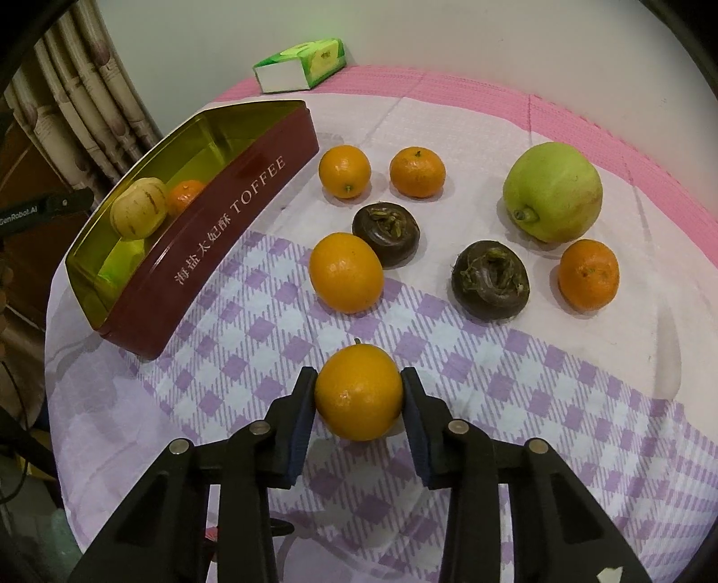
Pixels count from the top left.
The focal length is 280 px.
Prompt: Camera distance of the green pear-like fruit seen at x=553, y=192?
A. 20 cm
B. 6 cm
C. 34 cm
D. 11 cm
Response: D.

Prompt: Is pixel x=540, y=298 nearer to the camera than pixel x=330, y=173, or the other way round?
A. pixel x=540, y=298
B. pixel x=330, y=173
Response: A.

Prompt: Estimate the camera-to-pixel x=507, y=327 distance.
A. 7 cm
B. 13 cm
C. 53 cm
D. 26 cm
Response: B.

